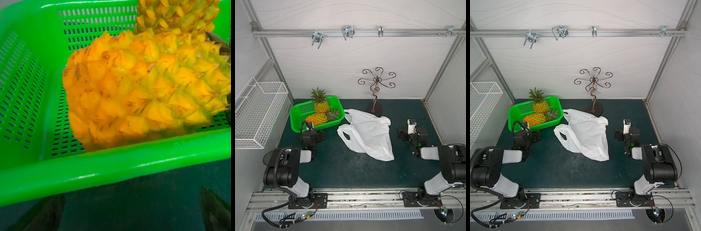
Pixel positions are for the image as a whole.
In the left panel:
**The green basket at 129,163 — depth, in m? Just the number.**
0.075

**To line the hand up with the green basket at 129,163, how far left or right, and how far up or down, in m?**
left by 0.001, then up by 0.033

